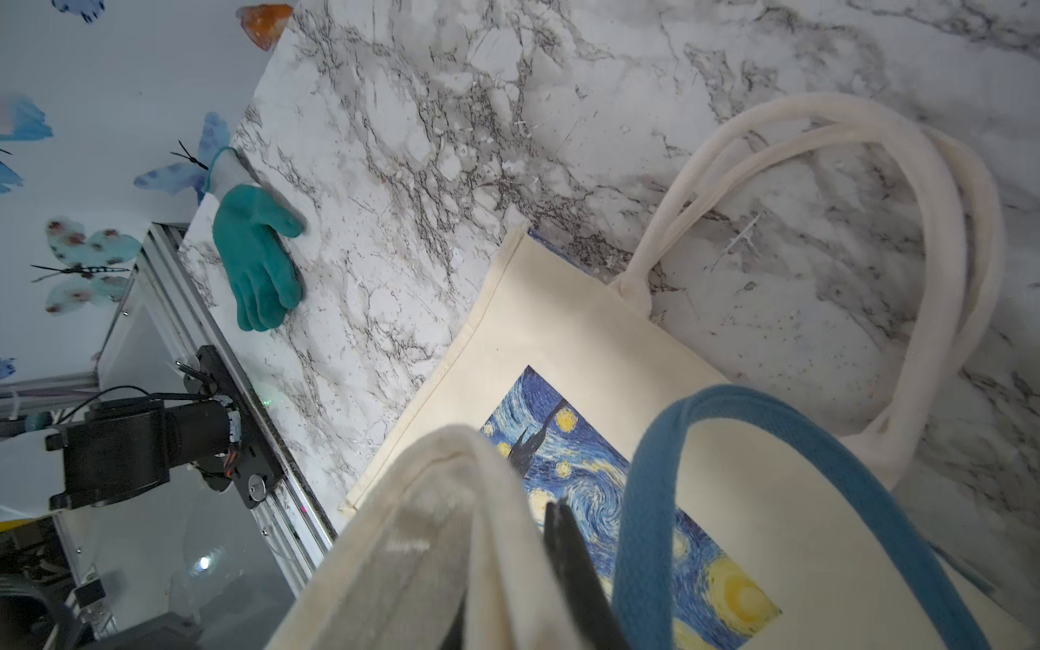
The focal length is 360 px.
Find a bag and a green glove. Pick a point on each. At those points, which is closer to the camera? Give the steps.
Bag: pixel (561, 373), depth ~ 29.2 cm
Green glove: pixel (261, 272), depth ~ 41.7 cm
Compare the depths: 29.2 < 41.7
Closer: bag
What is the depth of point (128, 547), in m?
0.565
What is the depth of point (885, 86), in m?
0.220
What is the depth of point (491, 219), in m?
0.322
